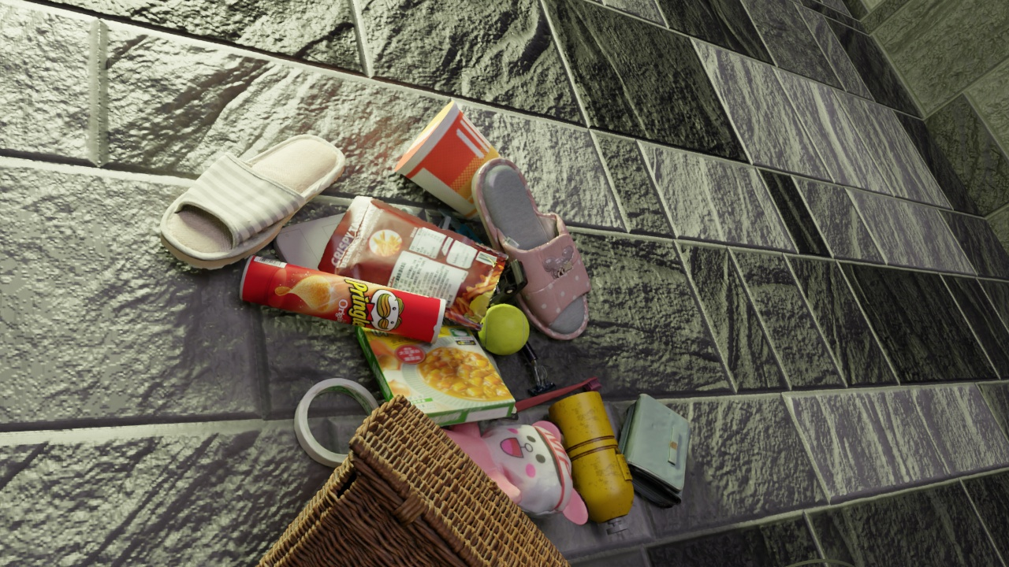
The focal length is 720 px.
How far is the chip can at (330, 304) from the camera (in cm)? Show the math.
Edge pixels: (242, 276), (442, 322)
Real span across the line of sight: about 22.6 cm
Span in the image = sqrt((442 - 242)^2 + (322 - 276)^2) = 205 px
Distance from the camera = focal length * real span / span in the image = 720 * 22.6 / 205 = 79.4 cm
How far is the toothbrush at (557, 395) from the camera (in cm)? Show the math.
Edge pixels: (515, 406), (599, 382)
Real span across the line of sight: about 11.3 cm
Span in the image = sqrt((599 - 515)^2 + (406 - 382)^2) = 87 px
Distance from the camera = focal length * real span / span in the image = 720 * 11.3 / 87 = 93.5 cm
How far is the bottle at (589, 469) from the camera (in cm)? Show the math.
Edge pixels: (572, 395), (620, 530)
Real span across the line of sight: about 17.6 cm
Span in the image = sqrt((620 - 572)^2 + (530 - 395)^2) = 143 px
Distance from the camera = focal length * real span / span in the image = 720 * 17.6 / 143 = 88.6 cm
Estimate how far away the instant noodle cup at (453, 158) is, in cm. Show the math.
Edge pixels: (397, 162), (477, 214)
Real span across the line of sight: about 13.1 cm
Span in the image = sqrt((477 - 397)^2 + (214 - 162)^2) = 95 px
Distance from the camera = focal length * real span / span in the image = 720 * 13.1 / 95 = 99.3 cm
